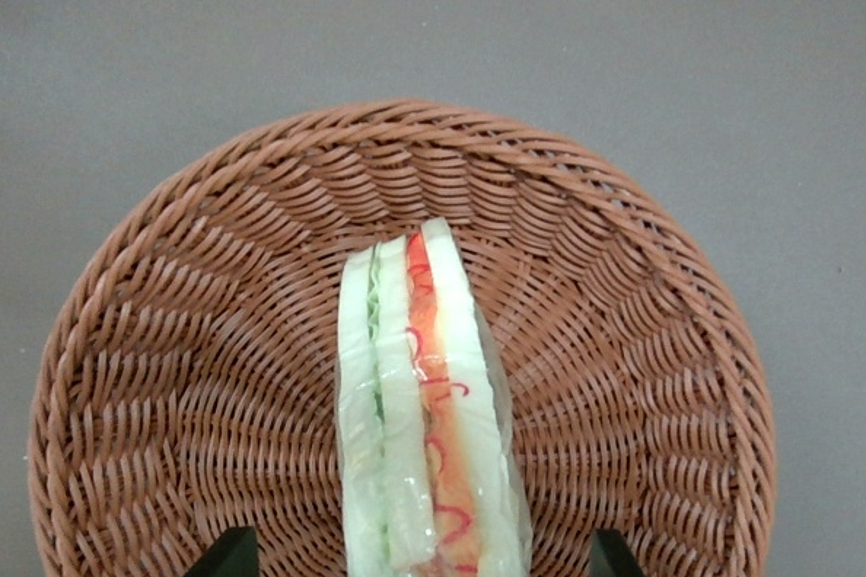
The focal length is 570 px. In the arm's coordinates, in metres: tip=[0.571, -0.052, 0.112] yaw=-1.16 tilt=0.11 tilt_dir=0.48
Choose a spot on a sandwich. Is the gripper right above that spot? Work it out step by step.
Sandwich: pixel (422, 436)
Where the gripper would land: (428, 538)
Offset right in the image ≈ -0.002 m
Offset up in the image ≈ 0.029 m
Image right, in the arm's axes = (cos(yaw), sin(yaw)) = (cos(-1.16), sin(-1.16)) = (0.399, -0.917)
Image up, in the arm's axes = (-sin(yaw), cos(yaw)) = (0.917, 0.399)
Move = offset right * image right + offset up * image up = -0.002 * (0.399, -0.917) + 0.029 * (0.917, 0.399) = (0.026, 0.013) m
Goal = tip + move = (0.571, -0.052) + (0.026, 0.013) = (0.597, -0.039) m
Distance to move = sqrt(0.026^2 + 0.013^2) = 0.029 m
Lined up (within 0.02 m)? 0.029 >= 0.02, so no
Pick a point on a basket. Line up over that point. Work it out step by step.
Basket: pixel (177, 378)
Where the gripper would land: (428, 538)
Offset right in the image ≈ -0.122 m
Offset up in the image ≈ 0.038 m
Image right, in the arm's axes = (cos(yaw), sin(yaw)) = (cos(-1.16), sin(-1.16)) = (0.399, -0.917)
Image up, in the arm's axes = (-sin(yaw), cos(yaw)) = (0.917, 0.399)
Move = offset right * image right + offset up * image up = -0.122 * (0.399, -0.917) + 0.038 * (0.917, 0.399) = (-0.014, 0.127) m
Goal = tip + move = (0.571, -0.052) + (-0.014, 0.127) = (0.557, 0.075) m
Distance to move = sqrt((-0.014)^2 + 0.127^2) = 0.128 m
Already lined up (within 0.02 m)? 0.128 >= 0.02, so no
